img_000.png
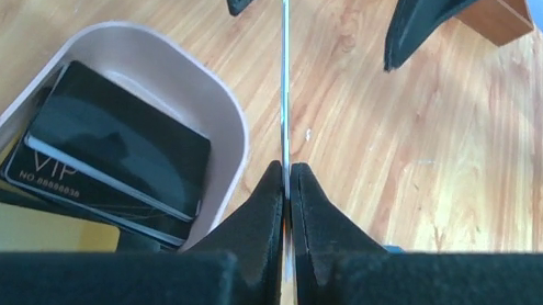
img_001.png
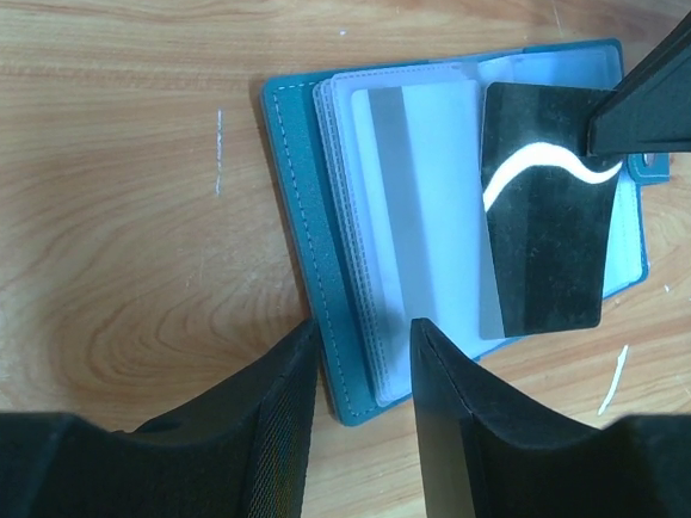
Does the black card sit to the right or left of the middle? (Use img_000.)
left
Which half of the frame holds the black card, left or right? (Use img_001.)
right
